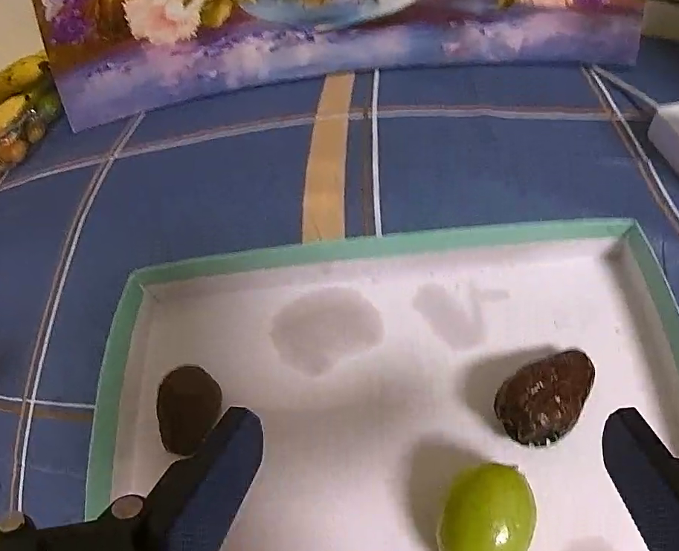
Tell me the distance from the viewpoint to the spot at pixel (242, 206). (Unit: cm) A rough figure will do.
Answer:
Roughly 30 centimeters
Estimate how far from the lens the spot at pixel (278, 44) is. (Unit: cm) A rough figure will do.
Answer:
Roughly 37 centimeters
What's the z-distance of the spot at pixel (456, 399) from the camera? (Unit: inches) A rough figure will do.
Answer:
Roughly 8 inches
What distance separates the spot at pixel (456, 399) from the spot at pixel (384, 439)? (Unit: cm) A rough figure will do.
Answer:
Roughly 4 centimeters
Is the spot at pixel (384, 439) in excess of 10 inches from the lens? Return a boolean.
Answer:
False
